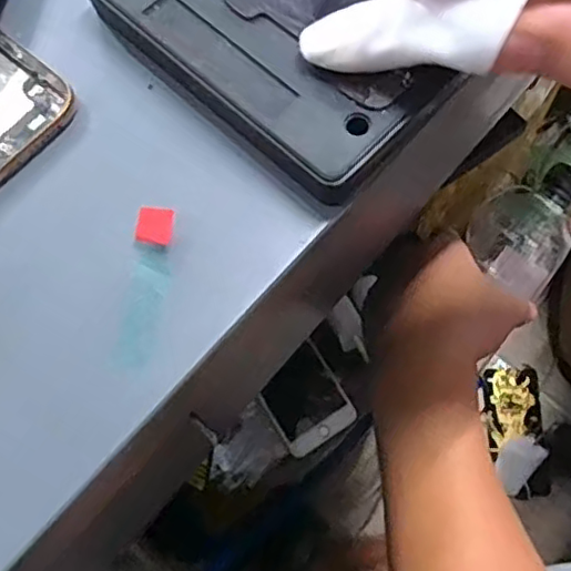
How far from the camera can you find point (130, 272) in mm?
194

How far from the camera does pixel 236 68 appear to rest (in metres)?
0.198

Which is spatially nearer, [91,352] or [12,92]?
[91,352]

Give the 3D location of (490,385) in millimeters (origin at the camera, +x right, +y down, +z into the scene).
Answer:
(267, 128, 894)

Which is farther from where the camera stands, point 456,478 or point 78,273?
point 456,478

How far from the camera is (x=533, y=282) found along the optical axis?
0.505 metres

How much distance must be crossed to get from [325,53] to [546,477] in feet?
2.567

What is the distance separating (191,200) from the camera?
20.1 centimetres

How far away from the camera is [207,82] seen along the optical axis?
0.644 feet

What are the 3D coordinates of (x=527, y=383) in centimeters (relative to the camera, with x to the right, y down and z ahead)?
(31.4, 12.4, 88.9)

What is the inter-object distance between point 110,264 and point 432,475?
0.707ft

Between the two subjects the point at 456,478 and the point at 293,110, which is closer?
the point at 293,110

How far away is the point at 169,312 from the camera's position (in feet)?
0.625

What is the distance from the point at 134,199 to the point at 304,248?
5.3 centimetres

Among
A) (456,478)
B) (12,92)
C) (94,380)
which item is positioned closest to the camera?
(94,380)

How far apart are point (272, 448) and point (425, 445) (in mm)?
348

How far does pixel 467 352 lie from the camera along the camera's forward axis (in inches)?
15.04

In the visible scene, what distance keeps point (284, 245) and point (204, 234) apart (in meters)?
0.023

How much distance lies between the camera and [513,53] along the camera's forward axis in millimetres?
171

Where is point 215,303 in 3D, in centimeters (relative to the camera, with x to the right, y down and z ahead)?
(-1.9, 0.4, 19.2)

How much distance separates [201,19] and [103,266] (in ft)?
0.264

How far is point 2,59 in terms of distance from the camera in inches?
8.48

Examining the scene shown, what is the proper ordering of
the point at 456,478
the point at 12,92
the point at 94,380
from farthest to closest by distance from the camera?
the point at 456,478, the point at 12,92, the point at 94,380
